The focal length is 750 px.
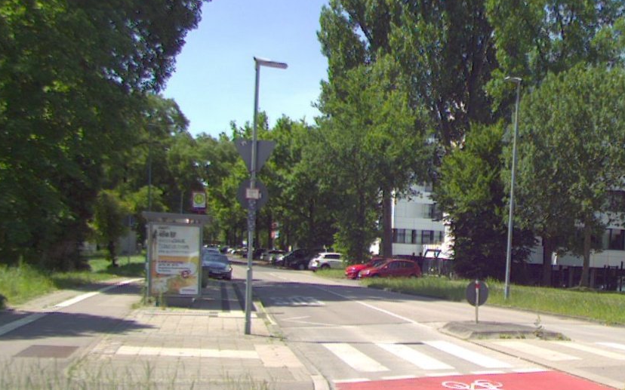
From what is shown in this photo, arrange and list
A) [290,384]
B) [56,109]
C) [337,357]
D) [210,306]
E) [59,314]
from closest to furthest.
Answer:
[290,384], [337,357], [59,314], [210,306], [56,109]

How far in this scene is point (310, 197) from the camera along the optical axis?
227ft

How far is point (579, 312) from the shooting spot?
23490mm

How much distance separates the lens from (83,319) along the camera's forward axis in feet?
52.0

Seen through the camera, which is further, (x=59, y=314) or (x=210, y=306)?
(x=210, y=306)

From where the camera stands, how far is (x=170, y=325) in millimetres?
15343

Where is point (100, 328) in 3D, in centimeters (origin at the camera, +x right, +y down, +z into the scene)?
(-384, 239, 1444)

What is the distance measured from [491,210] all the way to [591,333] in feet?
107

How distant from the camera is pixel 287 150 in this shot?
232ft

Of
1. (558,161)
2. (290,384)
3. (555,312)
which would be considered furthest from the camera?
(558,161)

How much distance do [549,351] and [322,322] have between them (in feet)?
23.2

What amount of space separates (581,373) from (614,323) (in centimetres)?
1184

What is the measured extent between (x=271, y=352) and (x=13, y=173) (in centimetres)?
1847

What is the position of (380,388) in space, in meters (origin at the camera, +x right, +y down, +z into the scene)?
(0.83, 2.29, 9.07)

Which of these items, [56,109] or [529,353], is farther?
[56,109]

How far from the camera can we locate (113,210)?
5181 cm

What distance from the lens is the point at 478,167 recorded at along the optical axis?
5053 cm

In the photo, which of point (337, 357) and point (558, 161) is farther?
point (558, 161)

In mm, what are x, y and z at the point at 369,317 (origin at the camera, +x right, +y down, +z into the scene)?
(1523, 3103, 19762)

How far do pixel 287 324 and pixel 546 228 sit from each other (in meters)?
34.3

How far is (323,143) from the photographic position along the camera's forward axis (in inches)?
2039

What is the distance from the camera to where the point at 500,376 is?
9.88m

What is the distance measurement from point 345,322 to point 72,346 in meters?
7.59
